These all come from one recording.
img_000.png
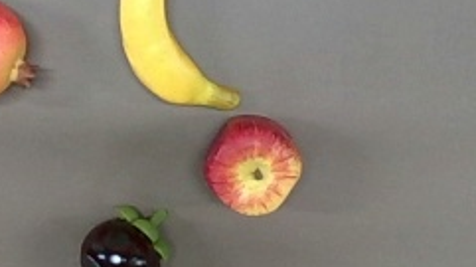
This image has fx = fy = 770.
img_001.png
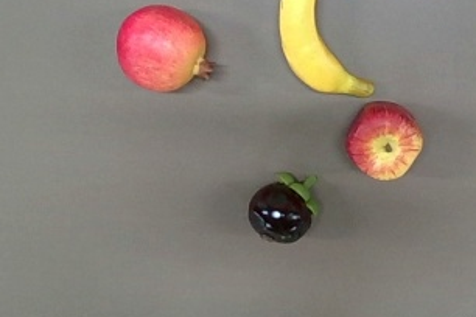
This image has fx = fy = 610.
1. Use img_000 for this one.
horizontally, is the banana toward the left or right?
left
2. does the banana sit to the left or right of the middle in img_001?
right
